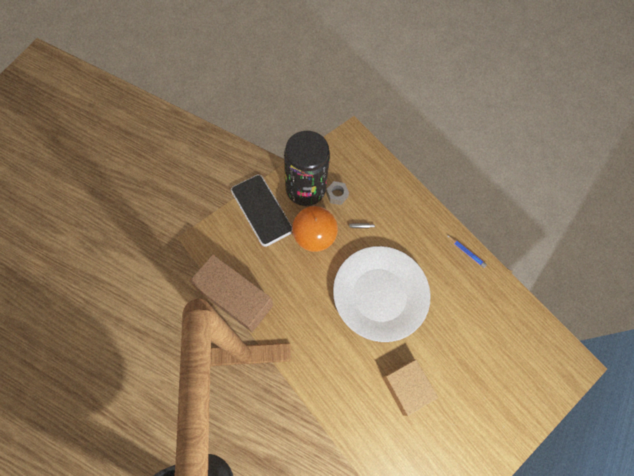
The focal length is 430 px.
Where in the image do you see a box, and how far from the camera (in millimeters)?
(232, 293), 718 millimeters

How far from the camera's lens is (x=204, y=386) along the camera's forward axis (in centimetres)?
36.2

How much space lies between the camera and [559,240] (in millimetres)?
1590

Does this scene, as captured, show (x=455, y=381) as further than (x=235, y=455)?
Yes

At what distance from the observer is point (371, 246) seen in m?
0.827

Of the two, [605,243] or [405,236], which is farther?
[605,243]

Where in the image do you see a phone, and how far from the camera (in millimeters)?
(261, 210), 834 millimeters

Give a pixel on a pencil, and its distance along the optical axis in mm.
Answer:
(467, 252), 822 mm

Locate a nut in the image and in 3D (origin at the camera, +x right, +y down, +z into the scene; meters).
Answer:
(337,187), at (0.040, -0.100, 0.856)

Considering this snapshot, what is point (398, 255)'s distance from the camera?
80.2 centimetres

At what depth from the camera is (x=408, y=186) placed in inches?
34.52

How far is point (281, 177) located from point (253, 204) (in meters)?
0.084

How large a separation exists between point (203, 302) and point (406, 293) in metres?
0.482

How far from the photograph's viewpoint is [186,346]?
1.214 feet

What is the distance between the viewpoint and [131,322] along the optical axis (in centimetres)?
75.8

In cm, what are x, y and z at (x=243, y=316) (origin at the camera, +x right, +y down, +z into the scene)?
(-11.9, 12.7, 70.5)

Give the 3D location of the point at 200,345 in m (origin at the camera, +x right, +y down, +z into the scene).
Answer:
(-0.100, 0.092, 0.371)

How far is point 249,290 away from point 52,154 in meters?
0.511

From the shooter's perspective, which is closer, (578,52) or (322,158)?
(322,158)

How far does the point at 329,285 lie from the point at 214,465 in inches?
14.96

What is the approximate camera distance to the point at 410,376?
0.709 metres
